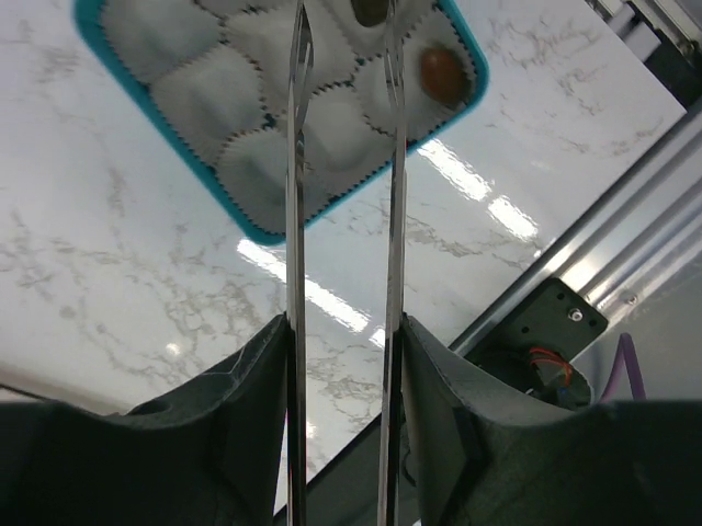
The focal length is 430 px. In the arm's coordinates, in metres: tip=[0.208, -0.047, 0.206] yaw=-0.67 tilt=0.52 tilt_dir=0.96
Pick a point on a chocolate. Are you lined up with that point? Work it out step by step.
Chocolate: at (444, 79)
Going straight down, the gripper lands at: (353, 204)
Gap right in the picture ≈ 0.060 m
Gap up in the picture ≈ 0.088 m
Picture right, in the arm's axes = (cos(yaw), sin(yaw)) = (cos(-0.67), sin(-0.67)) = (0.784, -0.621)
Picture up, in the arm's axes = (-sin(yaw), cos(yaw)) = (0.621, 0.784)
Move = gap right × picture right + gap up × picture up = 0.060 × (0.784, -0.621) + 0.088 × (0.621, 0.784) = (0.102, 0.032) m
New position = tip + move = (0.208, -0.047) + (0.102, 0.032) = (0.310, -0.015) m
Length of the move = √(0.102² + 0.032²) = 0.107 m
Lined up (within 0.02 m)? 0.107 ≥ 0.02, so no
